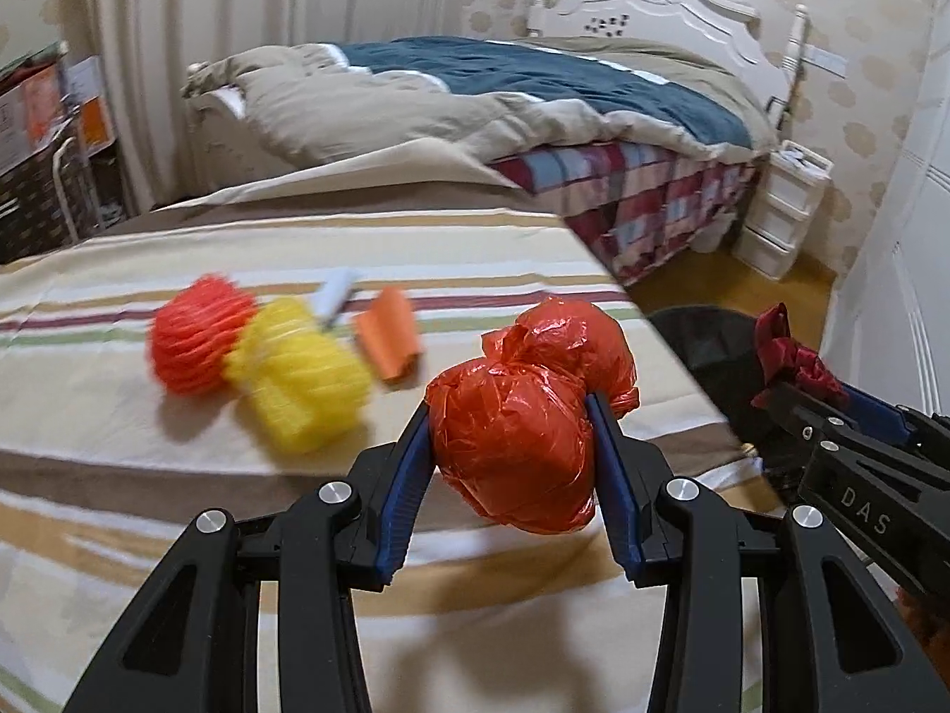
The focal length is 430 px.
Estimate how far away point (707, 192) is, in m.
1.205
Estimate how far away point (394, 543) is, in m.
0.070
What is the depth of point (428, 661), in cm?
11.2
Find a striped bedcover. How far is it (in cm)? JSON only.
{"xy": [531, 606], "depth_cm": 13.4}
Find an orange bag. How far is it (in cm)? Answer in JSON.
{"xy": [511, 431], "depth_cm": 9.3}
